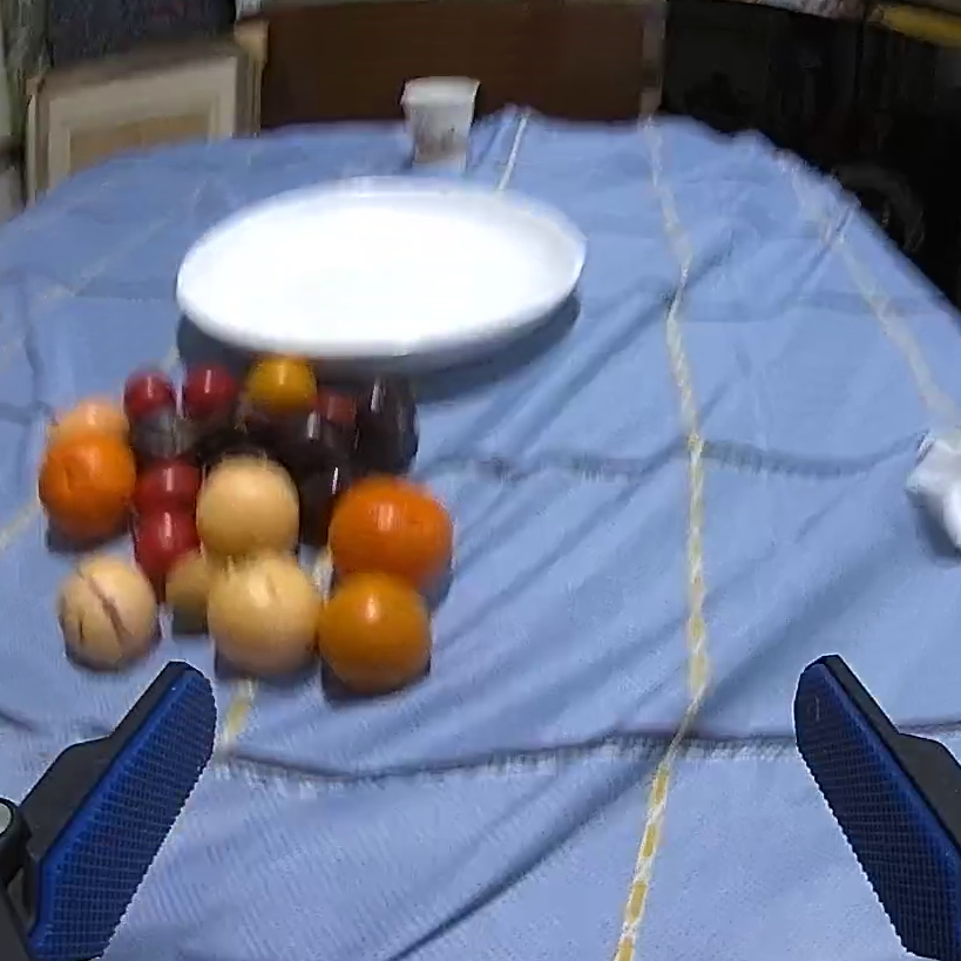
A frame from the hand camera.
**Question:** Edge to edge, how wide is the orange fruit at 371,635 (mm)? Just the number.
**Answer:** 37

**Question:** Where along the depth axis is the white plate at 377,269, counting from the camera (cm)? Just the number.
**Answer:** 48.4

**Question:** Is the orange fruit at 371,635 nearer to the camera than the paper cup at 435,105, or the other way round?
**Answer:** orange fruit

